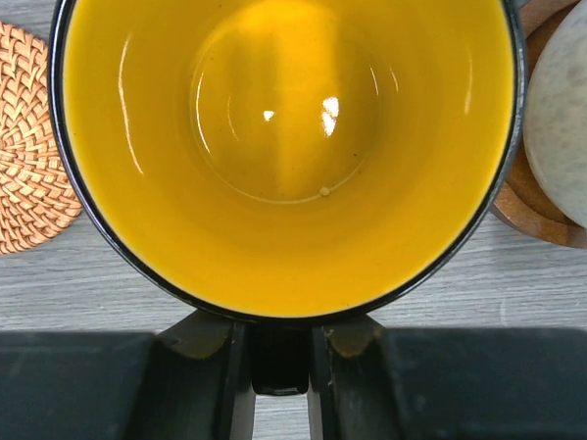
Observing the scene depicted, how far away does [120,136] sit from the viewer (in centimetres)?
8.9

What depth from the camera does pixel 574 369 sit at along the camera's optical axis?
0.104 ft

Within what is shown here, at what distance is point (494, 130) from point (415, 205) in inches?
0.93

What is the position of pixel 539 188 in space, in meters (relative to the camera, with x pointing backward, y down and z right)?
(-0.159, -0.013, 0.101)

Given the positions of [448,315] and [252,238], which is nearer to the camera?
[252,238]

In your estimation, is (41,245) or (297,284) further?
(41,245)

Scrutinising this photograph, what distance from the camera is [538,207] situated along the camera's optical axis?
0.529 ft

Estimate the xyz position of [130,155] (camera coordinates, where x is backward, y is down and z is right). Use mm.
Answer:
(-91, -15, -39)

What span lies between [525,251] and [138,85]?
173 mm

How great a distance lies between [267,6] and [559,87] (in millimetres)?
95

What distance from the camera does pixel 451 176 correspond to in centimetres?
8.5

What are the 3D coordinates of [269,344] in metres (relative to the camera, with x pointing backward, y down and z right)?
(-0.091, 0.030, -0.006)

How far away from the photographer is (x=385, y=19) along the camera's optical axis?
107mm

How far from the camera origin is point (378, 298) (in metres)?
0.080

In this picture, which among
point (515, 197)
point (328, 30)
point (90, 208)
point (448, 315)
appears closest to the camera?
point (90, 208)

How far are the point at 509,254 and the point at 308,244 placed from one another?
0.120m

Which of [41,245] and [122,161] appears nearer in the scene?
[122,161]

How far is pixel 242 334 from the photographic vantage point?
8.4 cm

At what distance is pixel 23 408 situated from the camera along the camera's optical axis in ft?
0.096

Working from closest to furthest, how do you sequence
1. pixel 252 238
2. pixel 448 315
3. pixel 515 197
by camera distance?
pixel 252 238 < pixel 515 197 < pixel 448 315

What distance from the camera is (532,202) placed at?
0.529 feet

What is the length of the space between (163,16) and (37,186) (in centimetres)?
10.9

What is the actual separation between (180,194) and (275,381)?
5.5 centimetres
